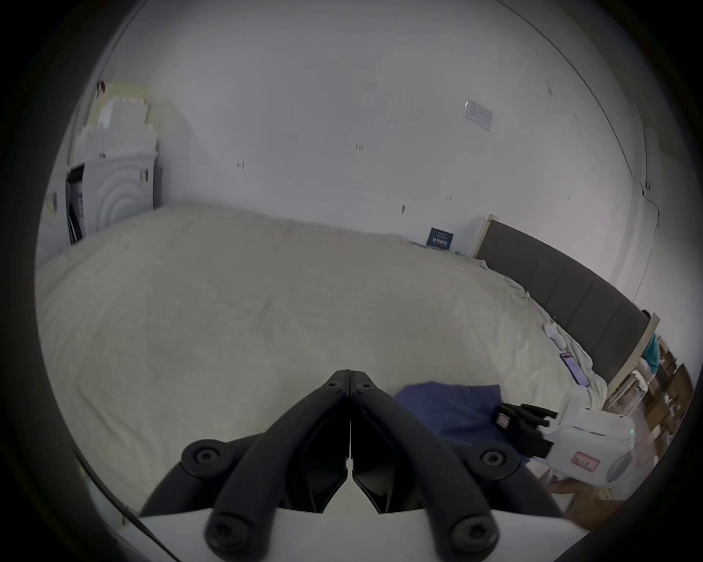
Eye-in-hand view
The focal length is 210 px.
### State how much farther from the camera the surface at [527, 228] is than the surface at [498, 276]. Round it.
34 cm.

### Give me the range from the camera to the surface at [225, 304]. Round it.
35 cm.

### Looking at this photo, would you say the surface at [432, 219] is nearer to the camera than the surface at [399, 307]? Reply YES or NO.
NO.

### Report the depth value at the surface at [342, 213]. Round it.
114 cm.

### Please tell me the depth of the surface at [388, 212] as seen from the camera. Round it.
116 cm.

